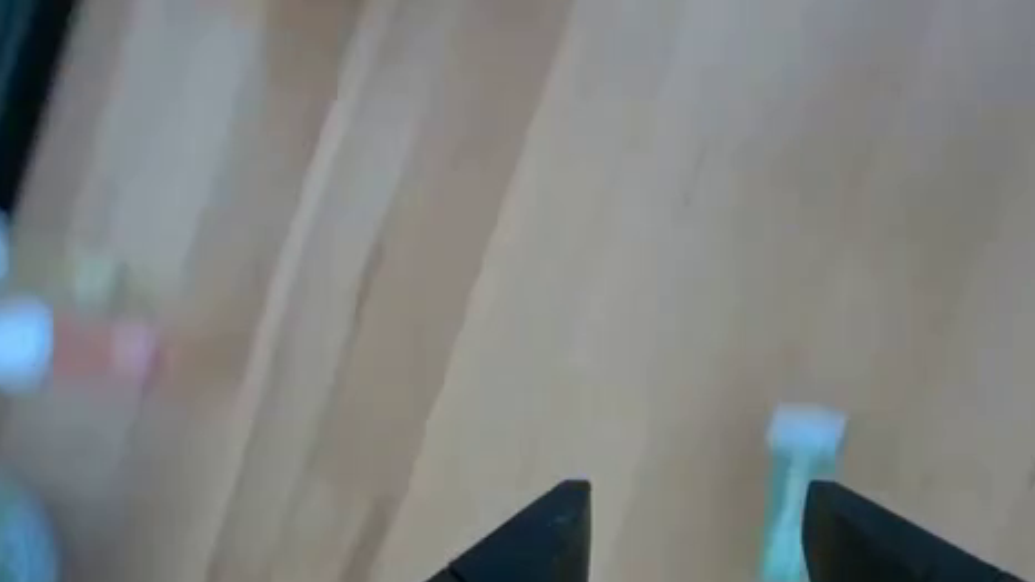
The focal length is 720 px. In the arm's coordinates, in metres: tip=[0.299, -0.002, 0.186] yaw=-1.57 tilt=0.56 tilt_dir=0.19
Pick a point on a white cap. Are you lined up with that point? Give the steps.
White cap: pixel (16, 327)
Where the gripper would land: (709, 539)
Offset right in the image: about -0.265 m
Offset up in the image: about 0.080 m
Image right, in the arm's axes = (cos(yaw), sin(yaw)) = (cos(-1.57), sin(-1.57)) = (0.001, -1.000)
Image up, in the arm's axes = (-sin(yaw), cos(yaw)) = (1.000, 0.001)
Move = offset right * image right + offset up * image up = -0.265 * (0.001, -1.000) + 0.080 * (1.000, 0.001) = (0.080, 0.265) m
Goal = tip + move = (0.299, -0.002) + (0.080, 0.265) = (0.379, 0.263) m
Length of the move = sqrt(0.080^2 + 0.265^2) = 0.277 m
Lined up (within 0.02 m)? 0.277 >= 0.02, so no
